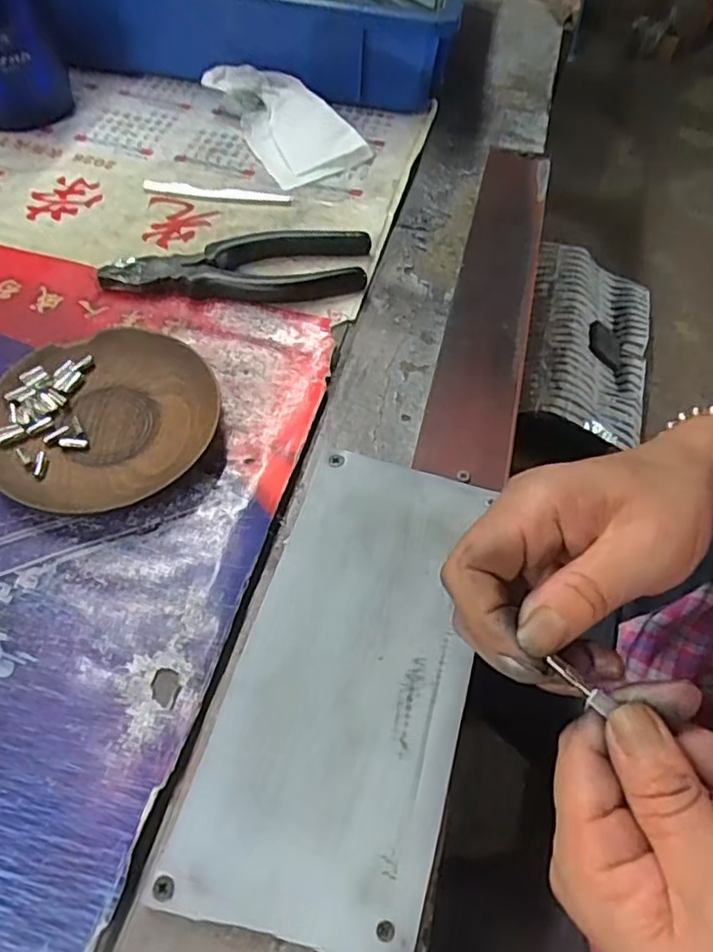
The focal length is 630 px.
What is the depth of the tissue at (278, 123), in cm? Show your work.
Opposite edges: (201, 78), (371, 158)
Actual size across the view: about 14.5 cm
Apparent size = sqrt((371 - 201)^2 + (158 - 78)^2) = 188 px
Depth = focal length * actual size / apparent size = 630 * 14.5 / 188 = 48.6 cm
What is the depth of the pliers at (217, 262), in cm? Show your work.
Opposite edges: (98, 269), (365, 271)
Actual size across the view: about 16.9 cm
Apparent size = sqrt((365 - 98)^2 + (271 - 269)^2) = 267 px
Depth = focal length * actual size / apparent size = 630 * 16.9 / 267 = 39.9 cm
